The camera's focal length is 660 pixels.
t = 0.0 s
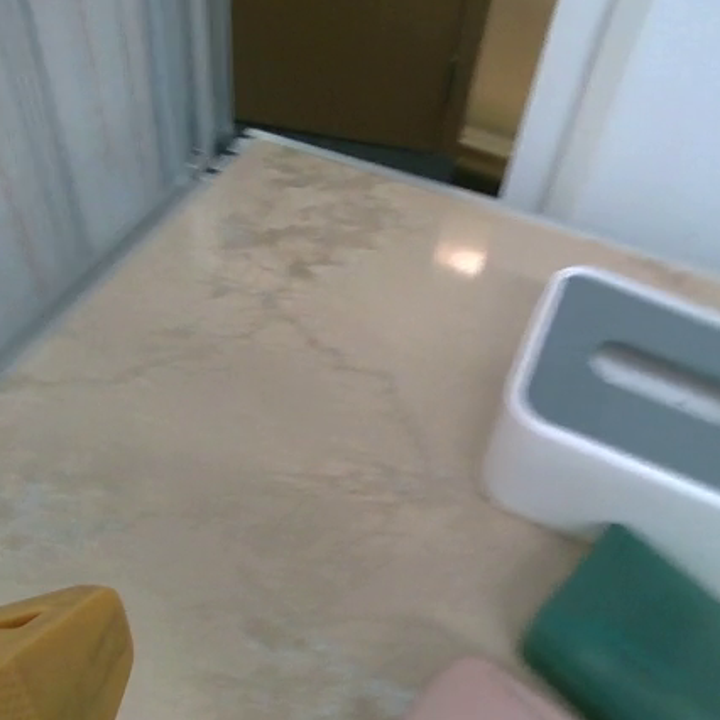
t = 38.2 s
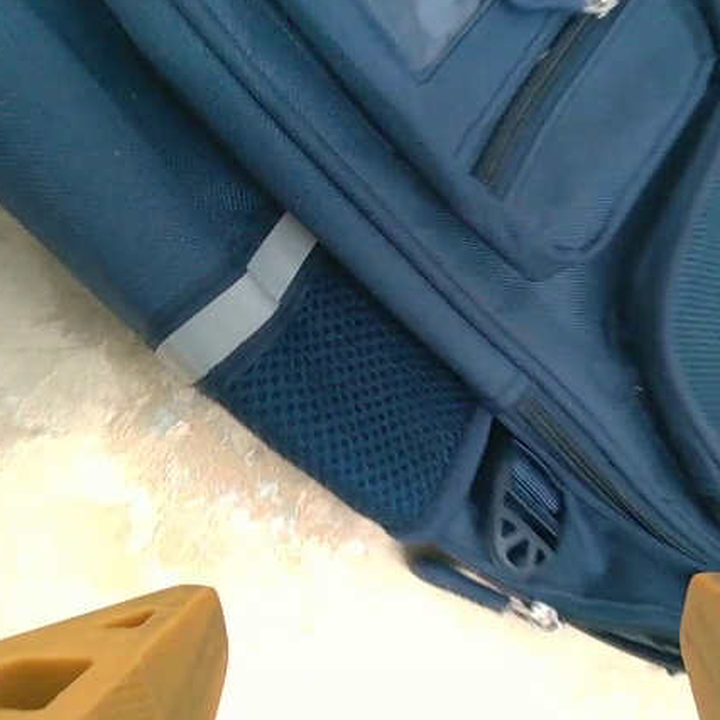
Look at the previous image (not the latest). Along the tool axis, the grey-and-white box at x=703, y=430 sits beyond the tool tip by 17.3 centimetres.
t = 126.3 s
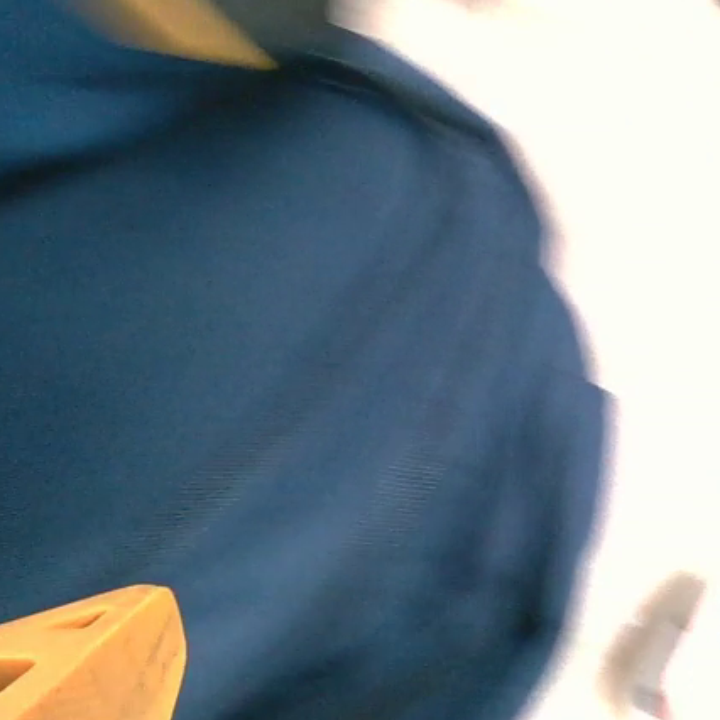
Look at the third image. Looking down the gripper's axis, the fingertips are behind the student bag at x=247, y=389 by 9.9 centimetres.
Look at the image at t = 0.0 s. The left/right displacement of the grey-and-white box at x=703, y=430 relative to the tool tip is 11.0 centimetres right.
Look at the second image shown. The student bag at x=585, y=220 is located 11.5 centimetres from the end effector's fingertips.
